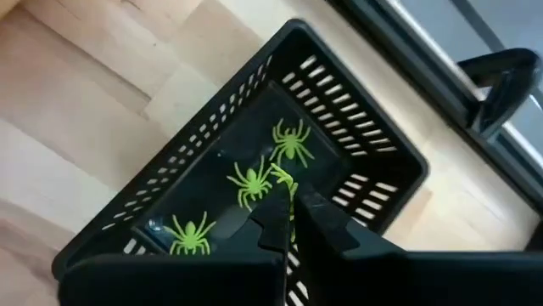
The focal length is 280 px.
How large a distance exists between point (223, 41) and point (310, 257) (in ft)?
0.473

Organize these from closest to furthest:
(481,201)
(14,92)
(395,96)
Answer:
1. (14,92)
2. (395,96)
3. (481,201)

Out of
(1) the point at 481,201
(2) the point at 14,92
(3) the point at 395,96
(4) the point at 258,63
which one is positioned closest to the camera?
(4) the point at 258,63

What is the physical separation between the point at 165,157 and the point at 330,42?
0.139 m

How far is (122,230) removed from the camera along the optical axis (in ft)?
0.478

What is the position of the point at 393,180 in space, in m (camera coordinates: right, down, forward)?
(0.072, 0.018, 0.161)

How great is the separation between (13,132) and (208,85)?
108mm

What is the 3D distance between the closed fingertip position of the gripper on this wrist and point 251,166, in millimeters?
72

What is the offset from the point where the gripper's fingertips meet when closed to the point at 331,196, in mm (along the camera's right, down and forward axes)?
(31, 13, 79)

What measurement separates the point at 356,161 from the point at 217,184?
3.71 inches

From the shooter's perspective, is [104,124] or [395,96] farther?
[395,96]

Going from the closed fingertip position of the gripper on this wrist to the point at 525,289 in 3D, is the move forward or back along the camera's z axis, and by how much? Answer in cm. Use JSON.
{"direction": "back", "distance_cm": 7.3}

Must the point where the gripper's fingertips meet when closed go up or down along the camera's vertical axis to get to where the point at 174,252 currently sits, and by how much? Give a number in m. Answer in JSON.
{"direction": "down", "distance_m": 0.044}

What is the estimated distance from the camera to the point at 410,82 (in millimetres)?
210

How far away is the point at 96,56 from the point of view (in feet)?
0.516

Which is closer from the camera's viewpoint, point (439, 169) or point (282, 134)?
point (282, 134)

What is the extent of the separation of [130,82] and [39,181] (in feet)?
0.243

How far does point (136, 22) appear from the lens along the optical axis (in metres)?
0.162

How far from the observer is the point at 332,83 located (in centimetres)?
15.0

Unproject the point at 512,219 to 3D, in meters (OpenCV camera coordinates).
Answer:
(0.213, 0.062, 0.240)

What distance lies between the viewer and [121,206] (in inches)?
4.59

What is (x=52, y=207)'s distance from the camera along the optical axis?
0.154 m

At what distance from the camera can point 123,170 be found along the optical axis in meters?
0.162

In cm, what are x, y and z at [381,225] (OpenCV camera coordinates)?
(6.0, 4.1, 14.8)

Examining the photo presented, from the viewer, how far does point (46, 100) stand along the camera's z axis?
0.497 feet

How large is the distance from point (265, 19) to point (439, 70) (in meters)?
0.129
